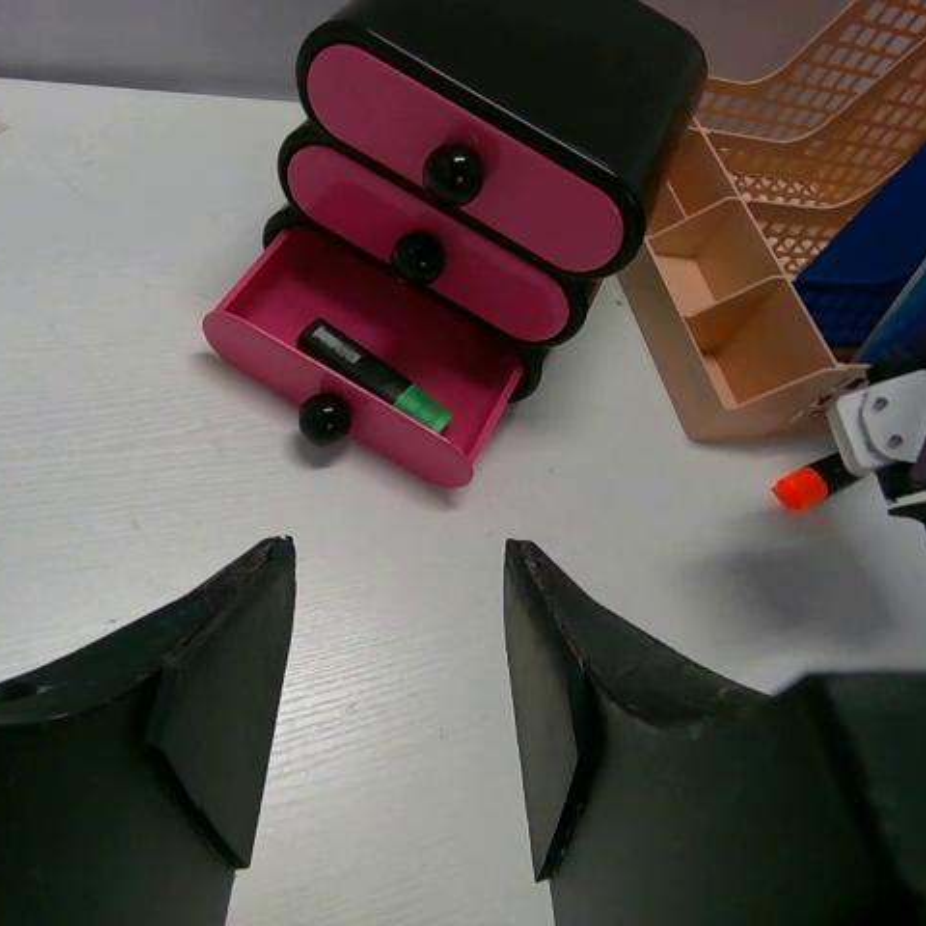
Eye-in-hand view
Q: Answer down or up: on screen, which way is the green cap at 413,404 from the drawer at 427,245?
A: down
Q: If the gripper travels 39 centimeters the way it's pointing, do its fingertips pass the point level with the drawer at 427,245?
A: yes
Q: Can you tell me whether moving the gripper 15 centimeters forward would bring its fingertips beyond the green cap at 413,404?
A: no
